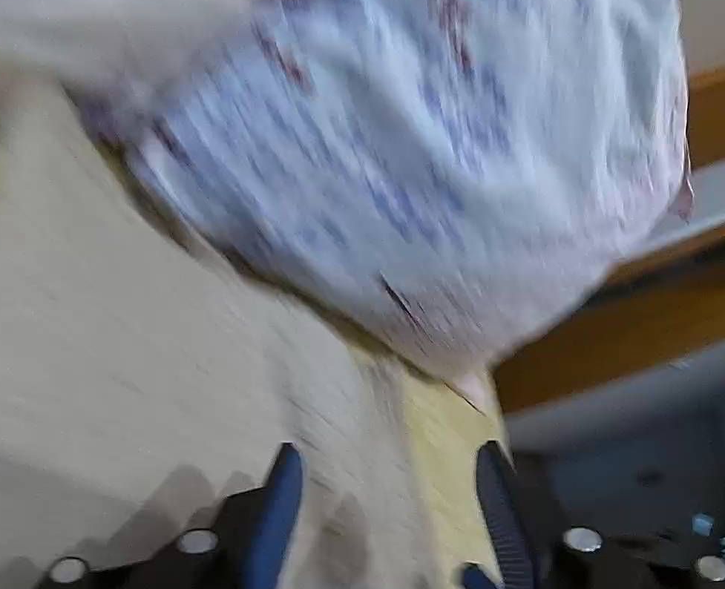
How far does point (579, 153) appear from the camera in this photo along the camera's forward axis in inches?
10.28

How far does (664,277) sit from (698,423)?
2.756 metres

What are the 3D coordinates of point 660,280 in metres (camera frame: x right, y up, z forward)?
(1.084, 0.080, 1.417)

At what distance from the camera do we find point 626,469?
3.403m

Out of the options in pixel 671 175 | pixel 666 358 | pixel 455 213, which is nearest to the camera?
pixel 455 213

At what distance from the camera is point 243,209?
21.3 centimetres

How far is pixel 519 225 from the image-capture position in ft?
0.897

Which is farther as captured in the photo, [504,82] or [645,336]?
[645,336]

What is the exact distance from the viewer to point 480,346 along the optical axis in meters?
0.367

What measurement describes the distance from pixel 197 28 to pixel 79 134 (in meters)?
0.071

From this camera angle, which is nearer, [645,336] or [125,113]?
[125,113]

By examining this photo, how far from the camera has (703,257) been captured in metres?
1.345

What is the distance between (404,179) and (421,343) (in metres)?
0.149

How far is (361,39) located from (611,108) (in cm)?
17.4

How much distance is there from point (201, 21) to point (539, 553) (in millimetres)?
222

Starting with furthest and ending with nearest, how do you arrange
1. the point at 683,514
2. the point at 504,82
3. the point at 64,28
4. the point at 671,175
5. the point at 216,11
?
the point at 683,514 > the point at 671,175 > the point at 504,82 > the point at 216,11 > the point at 64,28

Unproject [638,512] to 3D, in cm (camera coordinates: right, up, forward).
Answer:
(251.6, -193.5, 326.1)

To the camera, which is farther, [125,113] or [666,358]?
[666,358]

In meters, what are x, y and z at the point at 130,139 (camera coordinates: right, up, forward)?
(-0.112, 0.077, 0.192)

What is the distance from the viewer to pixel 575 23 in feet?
0.676

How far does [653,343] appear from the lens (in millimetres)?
1373

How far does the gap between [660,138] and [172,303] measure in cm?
36.1

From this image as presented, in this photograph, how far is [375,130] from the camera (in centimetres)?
21.2
